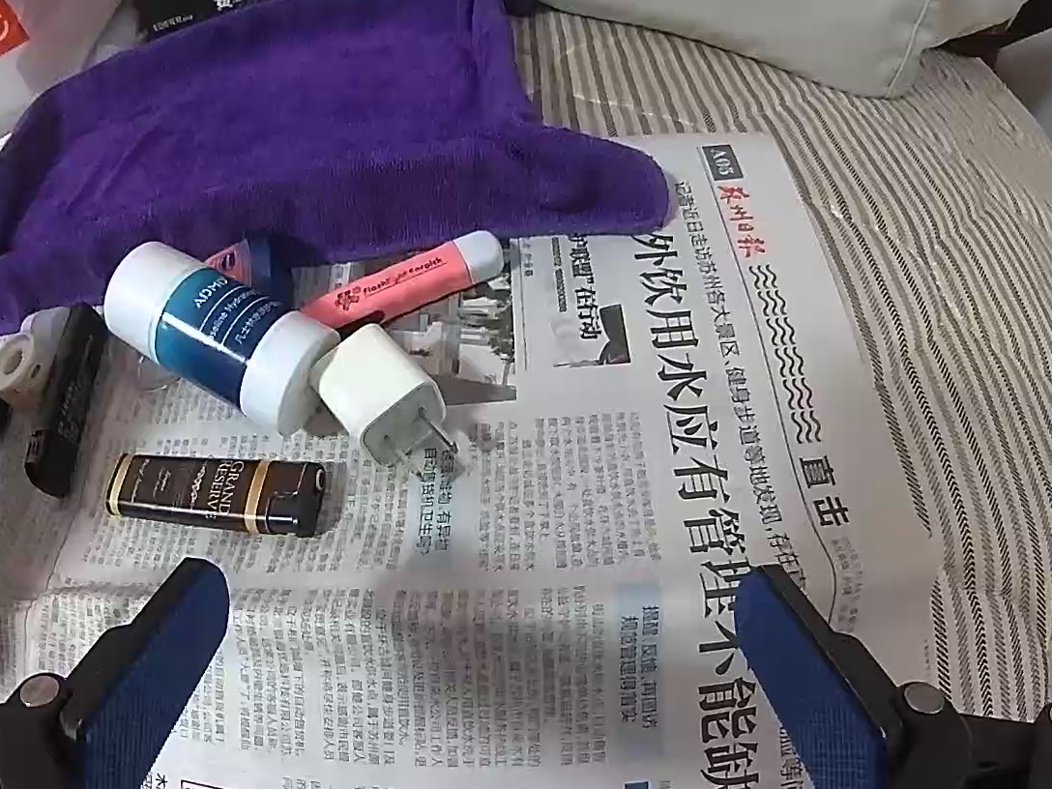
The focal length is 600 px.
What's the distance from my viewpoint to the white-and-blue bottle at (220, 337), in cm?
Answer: 15.8
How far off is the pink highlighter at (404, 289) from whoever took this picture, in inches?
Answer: 7.7
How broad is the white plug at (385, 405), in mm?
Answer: 27
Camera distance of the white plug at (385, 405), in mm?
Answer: 157
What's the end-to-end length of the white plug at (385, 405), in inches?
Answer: 1.5
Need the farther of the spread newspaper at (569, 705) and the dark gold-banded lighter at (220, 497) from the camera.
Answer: dark gold-banded lighter
